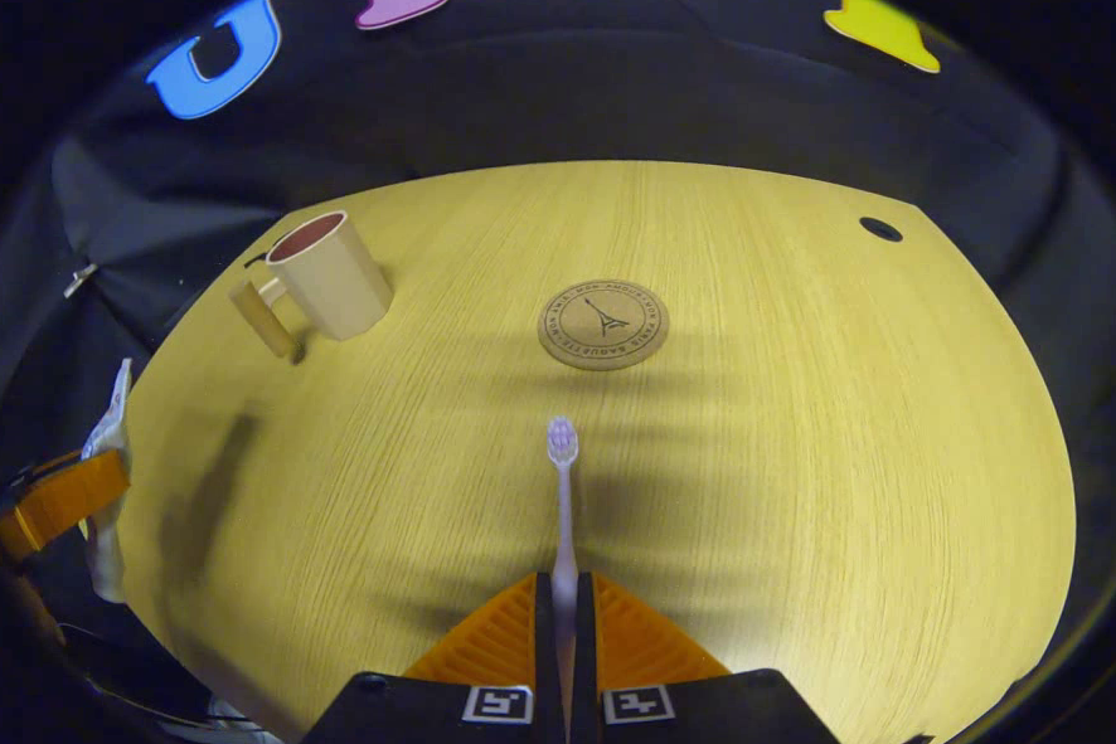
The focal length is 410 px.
Q1. Find the true width of the coaster located at (605, 317). [centimetres] Roughly is fine. Number only.
A1. 9

Q2. What's the camera's distance to the beige cup located at (320, 261) in centimetres? Roughly is fine. Number only.
A2. 24

Q3. depth of the coaster located at (605, 317)
[centimetres] Roughly is fine. Number only.
A3. 27

Q4. Please compute the straight-line distance between the beige cup located at (320, 261) and the coaster located at (605, 317). [centimetres] Roughly is fine. Number only.
A4. 21

